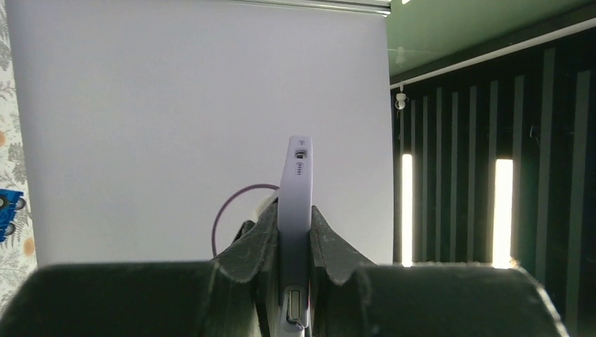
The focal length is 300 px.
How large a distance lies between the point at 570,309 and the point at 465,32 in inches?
59.45

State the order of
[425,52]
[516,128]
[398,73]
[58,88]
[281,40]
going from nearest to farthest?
1. [58,88]
2. [281,40]
3. [516,128]
4. [425,52]
5. [398,73]

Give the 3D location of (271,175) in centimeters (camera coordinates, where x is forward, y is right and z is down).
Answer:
(84.8, -7.8, 1.2)

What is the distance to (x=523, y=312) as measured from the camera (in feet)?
0.101

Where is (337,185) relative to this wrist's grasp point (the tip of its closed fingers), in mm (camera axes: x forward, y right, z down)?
(753, 116, 23)

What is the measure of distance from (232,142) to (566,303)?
1846 millimetres

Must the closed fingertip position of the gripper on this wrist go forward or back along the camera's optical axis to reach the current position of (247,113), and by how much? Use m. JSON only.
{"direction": "forward", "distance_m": 0.670}

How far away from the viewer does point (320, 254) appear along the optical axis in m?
0.084

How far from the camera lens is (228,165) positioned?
0.814 m

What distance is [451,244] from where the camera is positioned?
2.241 metres

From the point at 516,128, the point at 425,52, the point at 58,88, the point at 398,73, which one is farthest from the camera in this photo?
the point at 398,73

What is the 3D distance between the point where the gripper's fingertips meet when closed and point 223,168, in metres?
0.693

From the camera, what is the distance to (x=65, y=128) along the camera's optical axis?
701 mm

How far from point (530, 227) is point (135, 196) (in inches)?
78.69

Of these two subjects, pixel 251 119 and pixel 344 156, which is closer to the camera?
pixel 251 119

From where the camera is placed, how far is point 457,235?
85.82 inches

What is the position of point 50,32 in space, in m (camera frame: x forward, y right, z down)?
(0.679, -0.566, -0.316)

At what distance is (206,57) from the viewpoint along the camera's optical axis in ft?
2.559

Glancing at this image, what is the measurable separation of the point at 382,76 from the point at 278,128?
0.365m

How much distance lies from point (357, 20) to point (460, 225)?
180.0 cm

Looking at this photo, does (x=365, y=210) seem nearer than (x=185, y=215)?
No

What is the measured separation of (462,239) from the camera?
7.013 feet

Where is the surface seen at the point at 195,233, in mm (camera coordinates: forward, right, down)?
(803, -278, 165)

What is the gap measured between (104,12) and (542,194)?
201.7cm

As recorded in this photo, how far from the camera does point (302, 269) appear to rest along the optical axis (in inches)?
4.39

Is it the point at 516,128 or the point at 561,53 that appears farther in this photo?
the point at 516,128

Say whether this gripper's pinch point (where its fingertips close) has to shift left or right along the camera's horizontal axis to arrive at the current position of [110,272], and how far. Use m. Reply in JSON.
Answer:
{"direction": "left", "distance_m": 0.019}
